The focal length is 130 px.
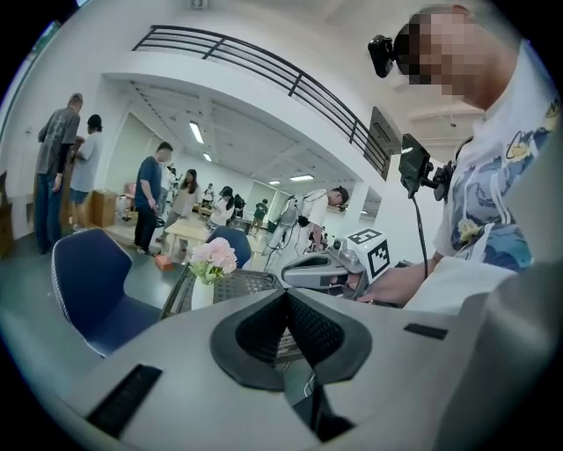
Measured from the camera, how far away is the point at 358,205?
2.680 meters

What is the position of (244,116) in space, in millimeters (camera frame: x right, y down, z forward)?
(-747, -2077, 2095)

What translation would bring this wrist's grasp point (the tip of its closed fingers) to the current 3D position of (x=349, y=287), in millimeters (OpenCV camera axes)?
(108, 57, 95)

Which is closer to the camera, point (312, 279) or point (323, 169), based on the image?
point (312, 279)

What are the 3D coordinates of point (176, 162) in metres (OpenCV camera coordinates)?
(-4.530, -2.636, 4.459)

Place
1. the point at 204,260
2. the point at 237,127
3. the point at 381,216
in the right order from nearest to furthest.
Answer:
the point at 204,260 < the point at 237,127 < the point at 381,216

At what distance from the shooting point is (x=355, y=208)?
2712 mm

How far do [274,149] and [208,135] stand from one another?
7.114 feet

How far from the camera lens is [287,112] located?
1627mm

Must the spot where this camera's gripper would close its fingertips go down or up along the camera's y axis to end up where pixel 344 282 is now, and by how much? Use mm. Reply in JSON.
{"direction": "down", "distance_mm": 46}

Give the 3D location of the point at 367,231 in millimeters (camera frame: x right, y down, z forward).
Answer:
(167, 14, 238)

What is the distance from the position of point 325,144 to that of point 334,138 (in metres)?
0.267

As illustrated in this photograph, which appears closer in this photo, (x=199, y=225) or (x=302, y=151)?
(x=199, y=225)

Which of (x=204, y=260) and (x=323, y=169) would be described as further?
(x=323, y=169)

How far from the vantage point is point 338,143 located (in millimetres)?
2104

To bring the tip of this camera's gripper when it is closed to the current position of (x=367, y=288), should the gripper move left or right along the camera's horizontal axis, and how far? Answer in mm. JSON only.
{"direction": "right", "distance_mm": 142}

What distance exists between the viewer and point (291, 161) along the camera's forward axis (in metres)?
3.654

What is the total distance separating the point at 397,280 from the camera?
211 mm

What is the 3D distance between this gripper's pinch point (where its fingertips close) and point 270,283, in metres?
0.842

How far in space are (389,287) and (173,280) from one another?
74.86 inches

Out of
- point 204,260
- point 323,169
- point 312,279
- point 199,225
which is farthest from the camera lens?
point 323,169

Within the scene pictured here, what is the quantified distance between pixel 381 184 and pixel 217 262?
154.26 inches

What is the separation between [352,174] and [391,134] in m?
4.504

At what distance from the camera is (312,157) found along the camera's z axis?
9.800 ft

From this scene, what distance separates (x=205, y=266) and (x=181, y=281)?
37.6 cm

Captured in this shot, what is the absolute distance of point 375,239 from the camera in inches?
7.68

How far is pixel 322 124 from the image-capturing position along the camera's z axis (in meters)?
1.892
